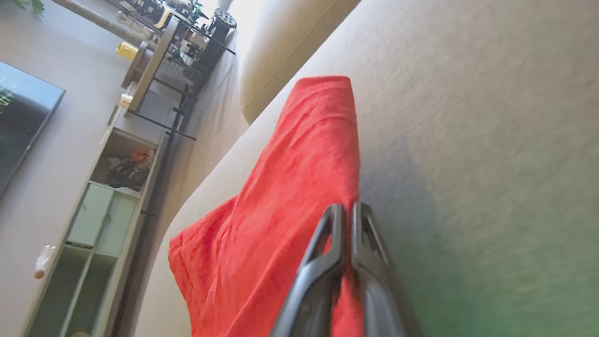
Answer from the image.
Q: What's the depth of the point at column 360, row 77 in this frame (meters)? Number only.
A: 0.233
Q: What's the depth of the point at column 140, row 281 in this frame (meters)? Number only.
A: 2.124
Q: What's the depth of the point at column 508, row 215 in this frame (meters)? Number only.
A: 0.112
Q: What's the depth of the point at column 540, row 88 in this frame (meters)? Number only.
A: 0.119
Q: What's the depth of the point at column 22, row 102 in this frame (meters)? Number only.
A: 2.515
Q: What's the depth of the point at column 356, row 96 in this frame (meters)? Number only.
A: 0.226
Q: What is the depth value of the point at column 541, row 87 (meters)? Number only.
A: 0.119
